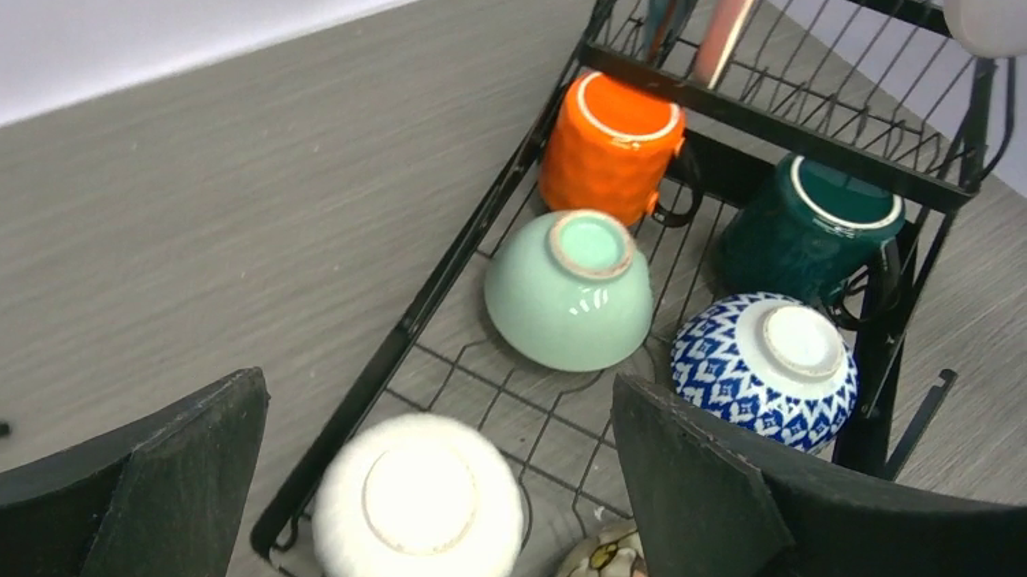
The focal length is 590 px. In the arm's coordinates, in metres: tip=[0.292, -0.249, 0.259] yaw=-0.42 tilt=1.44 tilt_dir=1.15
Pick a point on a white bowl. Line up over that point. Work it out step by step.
White bowl: pixel (416, 501)
Going straight down, the gripper lands at: (420, 526)
Error right in the picture ≈ -0.003 m
Error up in the picture ≈ 0.012 m
Picture right, in the arm's axes = (cos(yaw), sin(yaw)) = (cos(-0.42), sin(-0.42)) = (0.913, -0.408)
Picture up, in the arm's axes = (-sin(yaw), cos(yaw)) = (0.408, 0.913)
Move = error right × picture right + error up × picture up = -0.003 × (0.913, -0.408) + 0.012 × (0.408, 0.913) = (0.002, 0.012) m
Goal = tip + move = (0.292, -0.249) + (0.002, 0.012) = (0.294, -0.237) m
Distance to move = √(0.002² + 0.012²) = 0.012 m
Lined up before moving (within 0.02 m)? 0.012 < 0.02, so yes
